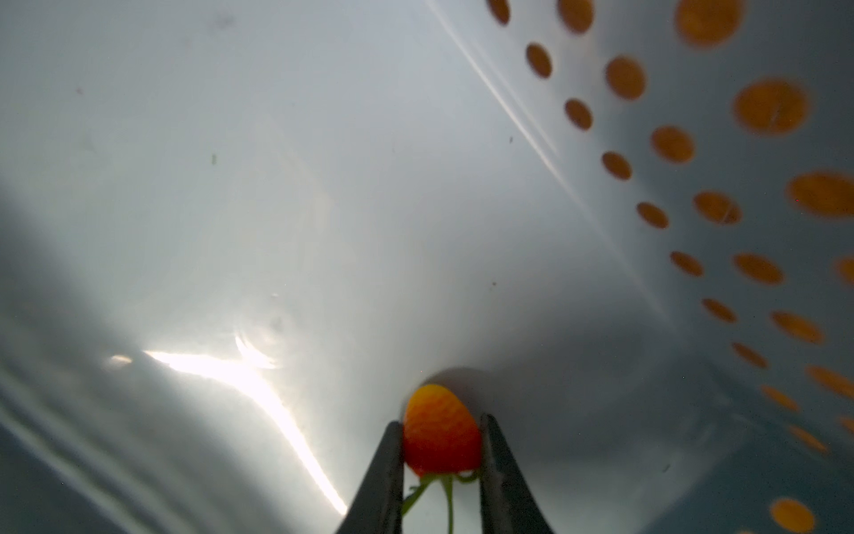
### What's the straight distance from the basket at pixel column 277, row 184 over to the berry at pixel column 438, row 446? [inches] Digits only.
3

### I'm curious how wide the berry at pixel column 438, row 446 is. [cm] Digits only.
2

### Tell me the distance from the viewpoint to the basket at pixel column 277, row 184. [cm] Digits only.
9

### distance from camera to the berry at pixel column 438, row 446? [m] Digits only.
0.08

